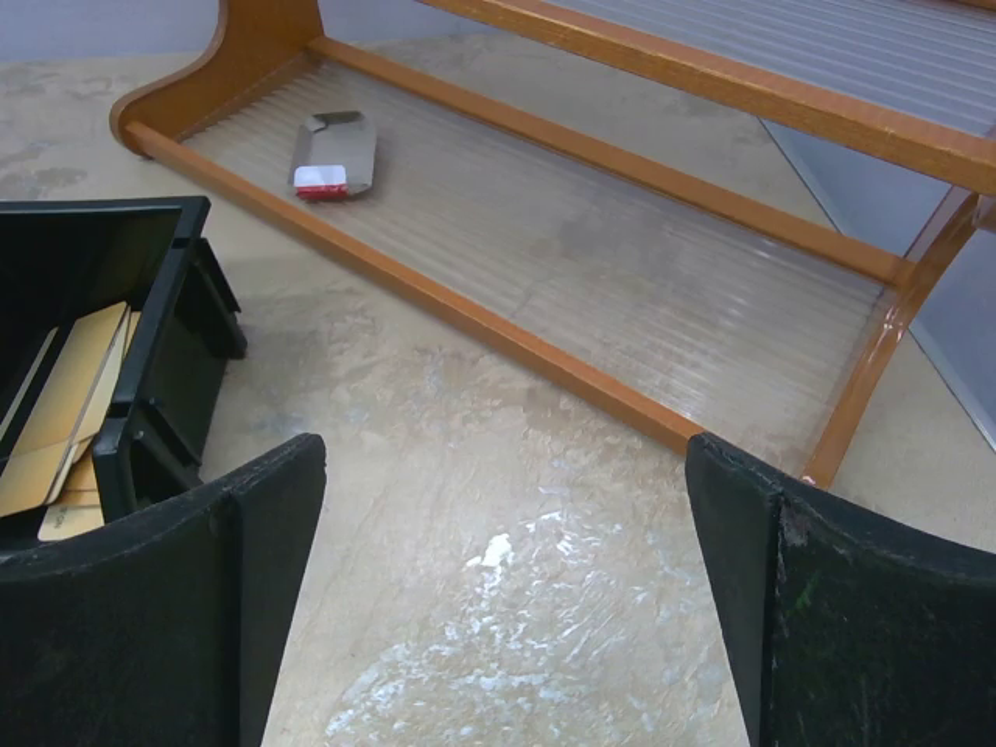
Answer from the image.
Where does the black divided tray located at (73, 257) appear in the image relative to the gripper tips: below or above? Above
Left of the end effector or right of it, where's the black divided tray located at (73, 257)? Left
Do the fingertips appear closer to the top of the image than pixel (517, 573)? Yes
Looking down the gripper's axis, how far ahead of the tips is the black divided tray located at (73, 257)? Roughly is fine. 0.15m
